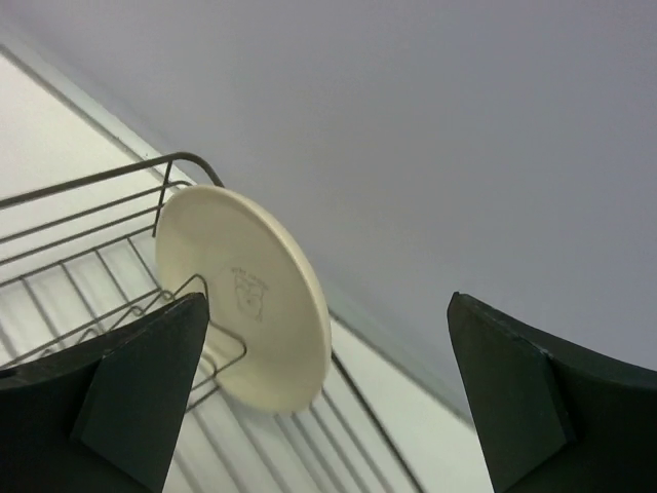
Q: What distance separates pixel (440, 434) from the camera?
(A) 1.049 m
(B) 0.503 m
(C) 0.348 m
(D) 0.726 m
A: B
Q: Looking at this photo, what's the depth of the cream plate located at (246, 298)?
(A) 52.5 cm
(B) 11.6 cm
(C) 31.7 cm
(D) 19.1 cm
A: C
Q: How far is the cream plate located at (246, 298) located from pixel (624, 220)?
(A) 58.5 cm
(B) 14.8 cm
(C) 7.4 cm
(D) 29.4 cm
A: D
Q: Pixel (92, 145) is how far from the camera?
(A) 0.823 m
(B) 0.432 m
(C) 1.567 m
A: B
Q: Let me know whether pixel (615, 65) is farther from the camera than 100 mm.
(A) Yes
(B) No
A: A
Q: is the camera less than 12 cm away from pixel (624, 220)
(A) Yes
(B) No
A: B
